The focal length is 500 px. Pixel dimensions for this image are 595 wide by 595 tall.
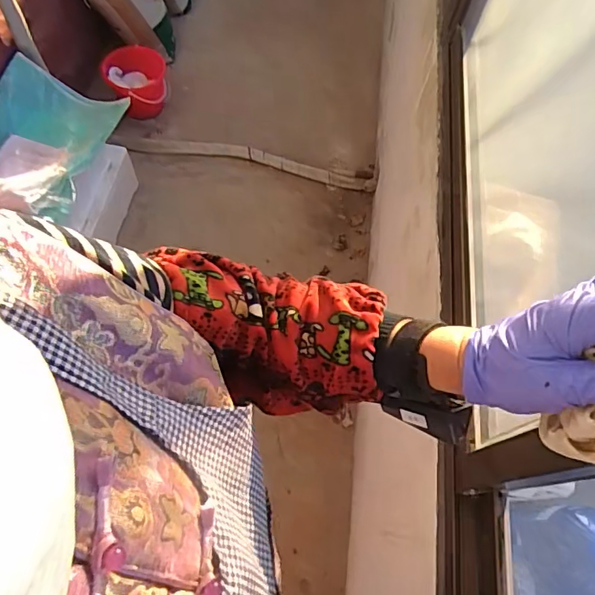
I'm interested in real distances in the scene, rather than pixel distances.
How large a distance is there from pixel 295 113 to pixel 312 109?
7.7 cm

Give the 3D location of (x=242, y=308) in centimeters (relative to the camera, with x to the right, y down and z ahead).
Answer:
(-4.5, 0.9, 41.7)

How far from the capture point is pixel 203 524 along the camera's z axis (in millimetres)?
287

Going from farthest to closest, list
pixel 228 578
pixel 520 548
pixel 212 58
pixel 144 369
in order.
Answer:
pixel 212 58
pixel 520 548
pixel 144 369
pixel 228 578

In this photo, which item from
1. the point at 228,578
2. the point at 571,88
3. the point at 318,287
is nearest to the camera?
the point at 228,578

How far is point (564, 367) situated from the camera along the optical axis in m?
0.296

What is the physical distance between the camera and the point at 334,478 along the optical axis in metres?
1.394

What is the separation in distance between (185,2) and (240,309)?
199.6cm

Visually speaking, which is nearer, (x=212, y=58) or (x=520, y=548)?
(x=520, y=548)

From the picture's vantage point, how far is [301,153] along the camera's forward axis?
7.301 feet

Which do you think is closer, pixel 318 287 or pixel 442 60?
pixel 318 287

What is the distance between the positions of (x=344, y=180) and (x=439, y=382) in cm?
155.2

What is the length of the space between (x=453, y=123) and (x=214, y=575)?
0.899m

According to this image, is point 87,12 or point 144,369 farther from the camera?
point 87,12

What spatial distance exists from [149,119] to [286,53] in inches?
27.60

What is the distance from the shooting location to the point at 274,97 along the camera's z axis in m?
2.199

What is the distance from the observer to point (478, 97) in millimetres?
898

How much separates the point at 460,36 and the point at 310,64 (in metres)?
1.302

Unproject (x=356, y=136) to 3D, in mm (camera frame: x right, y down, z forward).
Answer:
(264, -723, 2272)

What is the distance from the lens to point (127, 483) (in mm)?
246

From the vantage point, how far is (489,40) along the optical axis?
2.826ft

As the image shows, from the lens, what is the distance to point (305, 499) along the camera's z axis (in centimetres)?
137.7

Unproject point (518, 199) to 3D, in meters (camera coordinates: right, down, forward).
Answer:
(0.565, -0.250, 1.288)
